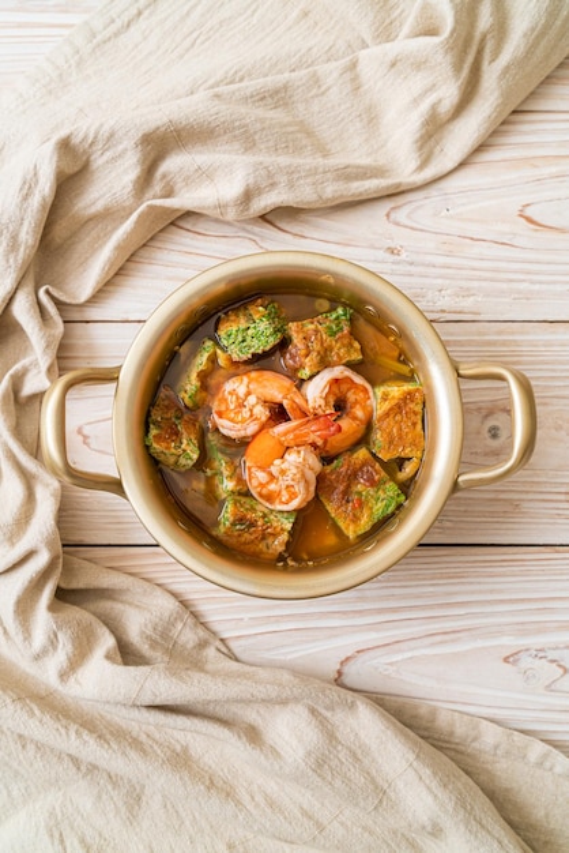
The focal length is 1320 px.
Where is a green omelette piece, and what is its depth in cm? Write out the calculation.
Location: (173, 432)
Edges: (162, 387), (183, 470)
Apparent size = √((183 − 162)² + (470 − 387)²) = 86 px
Actual size ≈ 4.1 cm
Depth = focal length × actual size / apparent size = 1320 × 4.1 / 86 = 62.9 cm
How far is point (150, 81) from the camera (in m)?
0.680
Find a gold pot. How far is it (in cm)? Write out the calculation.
Location: (274, 281)
Edges: (41, 420), (535, 420)
Apparent size = 535 − 41 = 494 px
Actual size ≈ 23.3 cm
Depth = focal length × actual size / apparent size = 1320 × 23.3 / 494 = 62.3 cm
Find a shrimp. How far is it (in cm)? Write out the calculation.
Location: (255, 402)
Edges: (211, 414), (297, 389)
Apparent size = √((297 − 211)² + (414 − 389)²) = 90 px
Actual size ≈ 4.3 cm
Depth = focal length × actual size / apparent size = 1320 × 4.3 / 90 = 63.1 cm
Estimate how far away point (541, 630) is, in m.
0.702
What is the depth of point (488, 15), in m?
0.673
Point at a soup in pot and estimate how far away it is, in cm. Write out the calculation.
Location: (290, 427)
Edges: (154, 457), (421, 397)
Apparent size = √((421 − 154)² + (457 − 397)²) = 274 px
Actual size ≈ 13.4 cm
Depth = focal length × actual size / apparent size = 1320 × 13.4 / 274 = 64.6 cm
